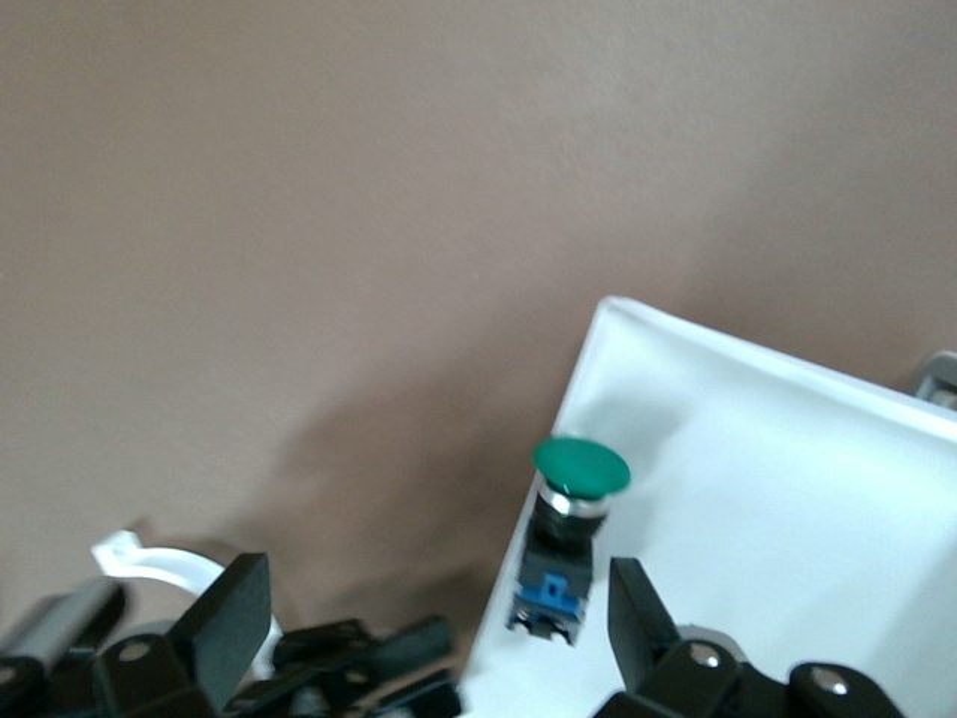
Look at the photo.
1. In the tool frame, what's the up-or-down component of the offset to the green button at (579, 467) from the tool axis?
Up: 1.1 cm.
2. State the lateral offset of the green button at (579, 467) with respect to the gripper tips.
Right: 4.9 cm.
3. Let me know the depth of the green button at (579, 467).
Approx. 22.6 cm.
